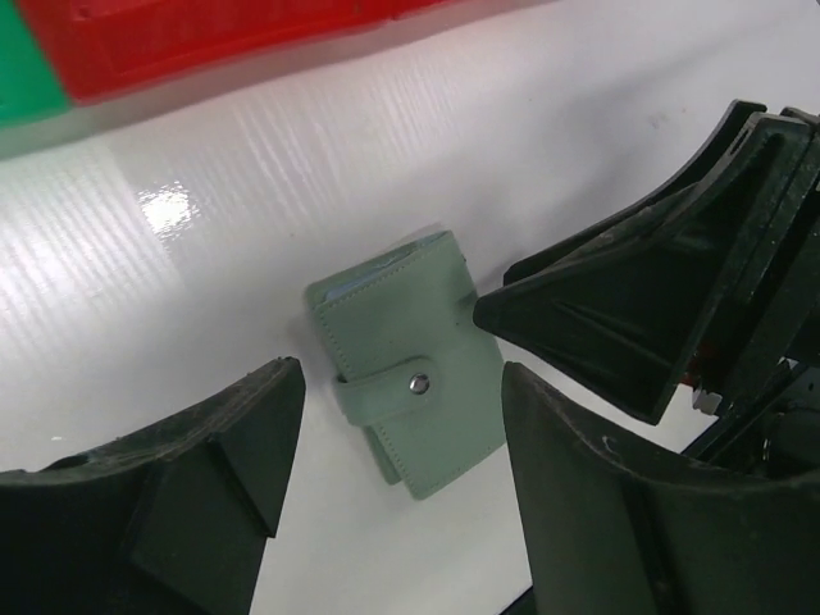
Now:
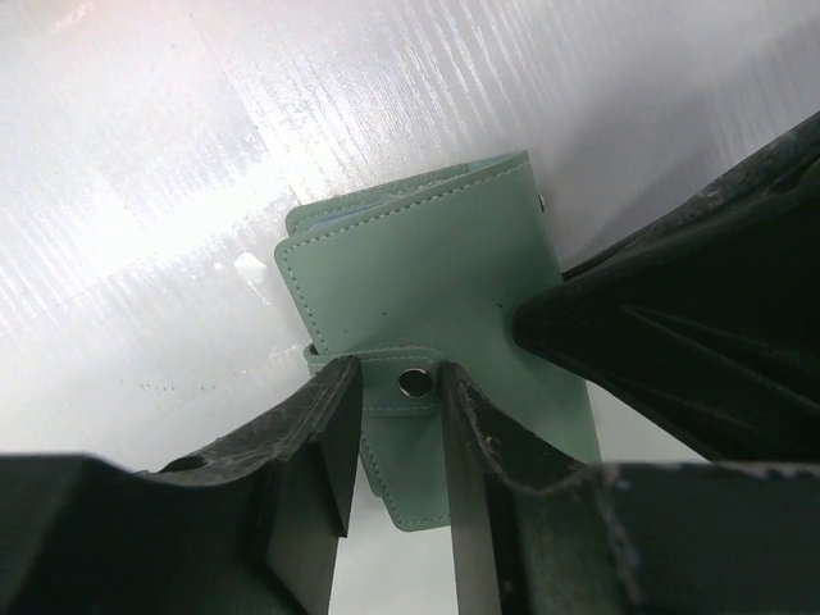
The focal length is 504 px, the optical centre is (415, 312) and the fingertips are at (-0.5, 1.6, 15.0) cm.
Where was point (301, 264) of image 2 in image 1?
[333, 319]
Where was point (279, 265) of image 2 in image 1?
[316, 324]
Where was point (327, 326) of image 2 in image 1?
[354, 360]
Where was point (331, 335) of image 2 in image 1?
[357, 366]
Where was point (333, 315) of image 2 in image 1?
[358, 351]
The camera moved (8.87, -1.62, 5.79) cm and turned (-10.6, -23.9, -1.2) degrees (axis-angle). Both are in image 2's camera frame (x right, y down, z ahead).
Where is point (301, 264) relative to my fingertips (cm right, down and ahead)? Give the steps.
In image 1: (333, 319)
Lens distortion: small
Corrected for the turn = (333, 319) rotated by (10.6, 23.9, 1.2) degrees = (549, 223)
Parallax in x = 549 − 301 = 248 px
Pixels from centre = 549 − 415 = 134 px
Depth = (focal length × move right − pixels from centre × move ahead) / parallax = (504 × 8.87 − 134 × 5.79) / 248 = (4470.48 − 775.86) / 248 = 3694.62 / 248 = 14.9 cm
Right of the camera = (x − centre x) × depth / focal length = (301 − 415) × 14.9 / 504 = -3.4 cm
Down from the camera = (y − centre y) × depth / focal length = (264 − 312) × 14.9 / 504 = -1.4 cm
Offset = (right, down, depth) − fingertips = (-3.4, -1.4, 14.9) − (-0.5, 1.6, 15.0) = (-2.9, -3.0, -0.1) cm
Is that point where the fingertips would close? no
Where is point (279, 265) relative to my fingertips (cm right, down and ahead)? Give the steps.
In image 1: (316, 324)
Lens distortion: small
Corrected for the turn = (316, 324) rotated by (10.6, 23.9, 1.2) degrees = (531, 229)
Parallax in x = 531 − 279 = 252 px
Pixels from centre = 531 − 415 = 116 px
Depth = (focal length × move right − pixels from centre × move ahead) / parallax = (504 × 8.87 − 116 × 5.79) / 252 = (4470.48 − 671.64) / 252 = 3798.84 / 252 = 15.1 cm
Right of the camera = (x − centre x) × depth / focal length = (279 − 415) × 15.1 / 504 = -4.1 cm
Down from the camera = (y − centre y) × depth / focal length = (265 − 312) × 15.1 / 504 = -1.4 cm
Offset = (right, down, depth) − fingertips = (-4.1, -1.4, 15.1) − (-0.5, 1.6, 15.0) = (-3.6, -3.0, 0.1) cm
Is that point where the fingertips would close? no
